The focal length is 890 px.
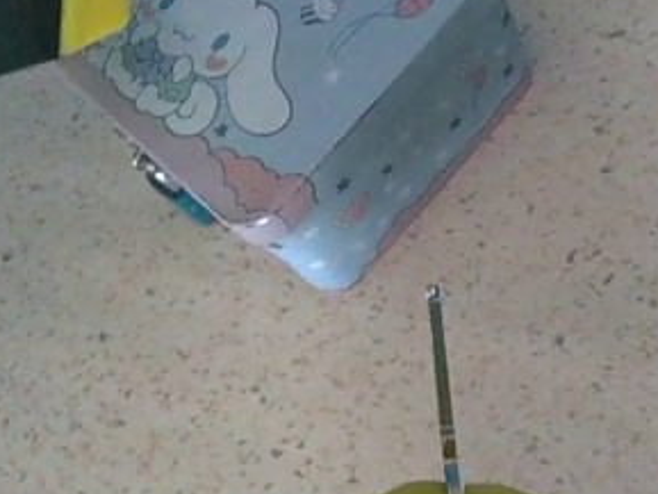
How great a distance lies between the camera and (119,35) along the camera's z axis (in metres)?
0.34

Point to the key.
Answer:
(445, 385)

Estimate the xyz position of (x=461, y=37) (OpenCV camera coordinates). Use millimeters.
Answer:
(44, -70, 294)

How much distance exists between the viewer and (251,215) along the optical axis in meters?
0.28

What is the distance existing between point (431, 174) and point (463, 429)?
0.09 meters

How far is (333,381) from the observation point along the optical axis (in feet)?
1.10

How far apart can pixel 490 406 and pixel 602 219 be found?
79mm

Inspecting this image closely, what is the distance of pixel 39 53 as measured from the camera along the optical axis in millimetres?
266

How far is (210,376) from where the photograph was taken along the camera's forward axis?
0.36 m

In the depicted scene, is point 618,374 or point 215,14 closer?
point 618,374

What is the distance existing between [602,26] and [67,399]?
26.5cm

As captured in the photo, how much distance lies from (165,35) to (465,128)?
0.379 ft

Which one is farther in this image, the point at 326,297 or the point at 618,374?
the point at 326,297

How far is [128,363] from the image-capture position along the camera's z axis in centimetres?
37.5

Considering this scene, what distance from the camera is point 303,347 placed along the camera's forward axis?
1.136ft

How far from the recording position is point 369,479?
316 mm

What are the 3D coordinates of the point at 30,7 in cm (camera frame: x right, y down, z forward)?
(-8.4, -6.8, 26.2)

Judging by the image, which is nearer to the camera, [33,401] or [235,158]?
[235,158]
